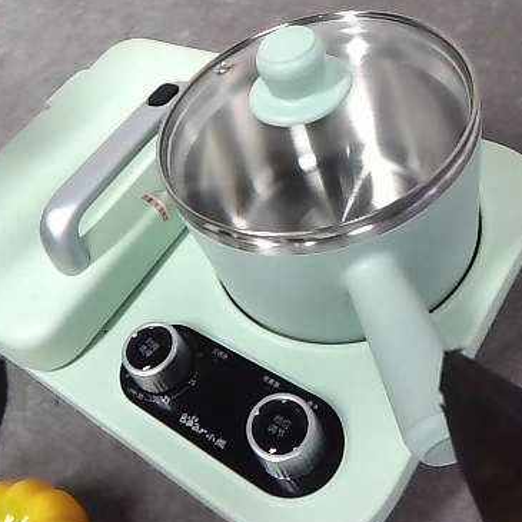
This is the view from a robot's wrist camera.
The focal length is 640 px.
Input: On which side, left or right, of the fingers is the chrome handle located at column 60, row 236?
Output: left
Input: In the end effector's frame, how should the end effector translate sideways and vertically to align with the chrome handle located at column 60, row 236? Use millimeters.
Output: left by 91 mm and down by 67 mm
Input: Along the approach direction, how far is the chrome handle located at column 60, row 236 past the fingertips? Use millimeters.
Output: ~229 mm
